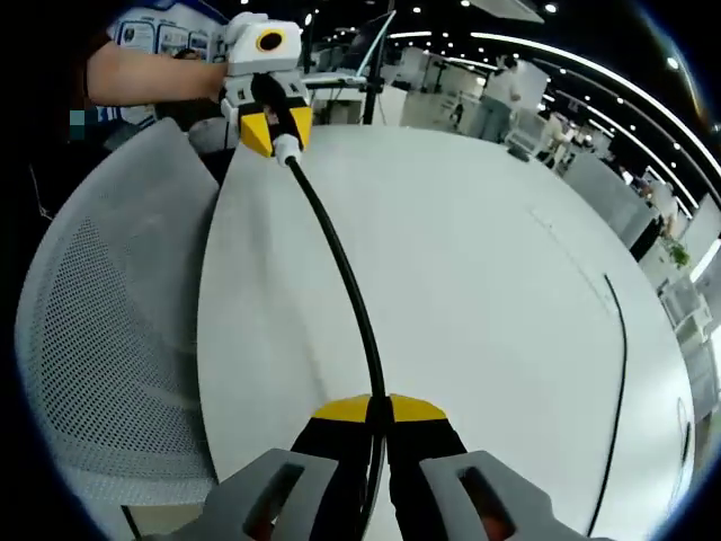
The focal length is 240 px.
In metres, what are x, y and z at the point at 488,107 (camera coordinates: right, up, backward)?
(1.779, 2.565, -2.548)

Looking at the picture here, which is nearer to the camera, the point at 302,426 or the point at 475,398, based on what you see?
the point at 302,426

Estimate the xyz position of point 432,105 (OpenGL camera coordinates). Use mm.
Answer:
(1412, 3911, -4193)

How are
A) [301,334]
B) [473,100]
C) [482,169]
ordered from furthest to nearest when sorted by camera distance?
[473,100]
[482,169]
[301,334]

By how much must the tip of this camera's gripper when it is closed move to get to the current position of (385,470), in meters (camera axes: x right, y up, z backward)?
(0.008, -0.072, -0.002)

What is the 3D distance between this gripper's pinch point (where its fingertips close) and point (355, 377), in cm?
5.3

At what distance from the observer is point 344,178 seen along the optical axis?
36.4cm

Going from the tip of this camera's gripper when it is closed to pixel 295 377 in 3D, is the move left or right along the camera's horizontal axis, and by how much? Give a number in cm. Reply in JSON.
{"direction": "left", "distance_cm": 6.1}

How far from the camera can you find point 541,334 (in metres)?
0.220

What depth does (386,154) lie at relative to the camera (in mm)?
459

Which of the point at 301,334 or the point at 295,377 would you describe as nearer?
the point at 295,377

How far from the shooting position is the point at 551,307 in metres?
0.250

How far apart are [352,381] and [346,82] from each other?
2.289ft

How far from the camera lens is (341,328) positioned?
0.658 ft

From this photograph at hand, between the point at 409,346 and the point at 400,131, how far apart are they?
64.3 centimetres

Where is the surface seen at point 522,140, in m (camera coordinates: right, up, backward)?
(1.986, 1.806, -2.238)

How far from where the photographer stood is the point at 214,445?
0.385 ft

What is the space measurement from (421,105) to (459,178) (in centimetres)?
522.7

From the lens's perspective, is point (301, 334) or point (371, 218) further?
point (371, 218)

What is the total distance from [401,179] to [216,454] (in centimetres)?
44.3

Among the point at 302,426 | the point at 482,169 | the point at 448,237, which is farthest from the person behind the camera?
the point at 482,169

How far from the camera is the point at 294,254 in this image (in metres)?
0.247

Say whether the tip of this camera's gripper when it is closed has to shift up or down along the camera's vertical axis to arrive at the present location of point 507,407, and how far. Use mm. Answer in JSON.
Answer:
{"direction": "down", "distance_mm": 54}

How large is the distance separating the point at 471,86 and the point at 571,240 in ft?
18.245

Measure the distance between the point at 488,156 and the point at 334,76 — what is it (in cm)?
52.3

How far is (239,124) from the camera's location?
15.3cm

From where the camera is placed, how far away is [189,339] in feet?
0.619
